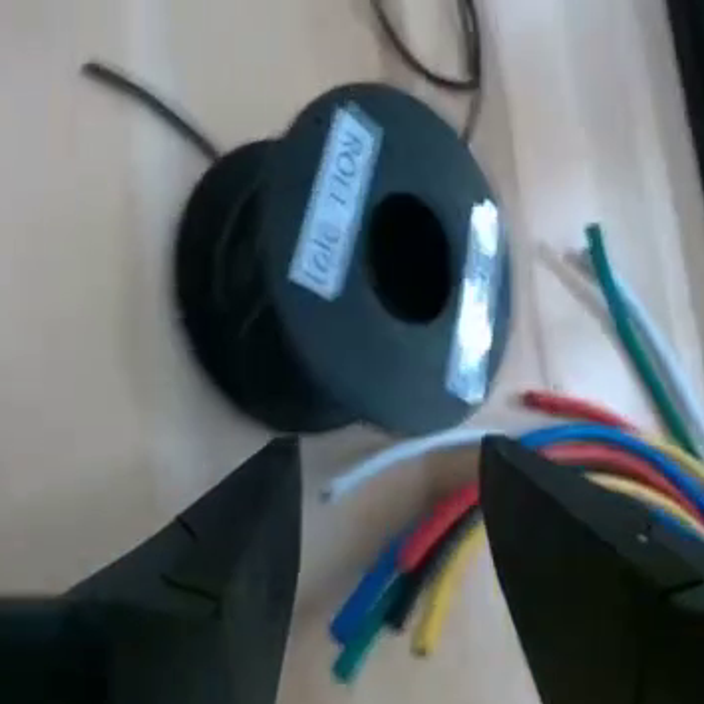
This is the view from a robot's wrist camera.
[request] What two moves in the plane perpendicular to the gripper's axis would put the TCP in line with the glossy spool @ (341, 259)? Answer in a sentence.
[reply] You'd move 0.8 centimetres left and 3.2 centimetres up.
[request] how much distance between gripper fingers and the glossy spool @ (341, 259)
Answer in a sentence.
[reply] It measures 3.5 centimetres.
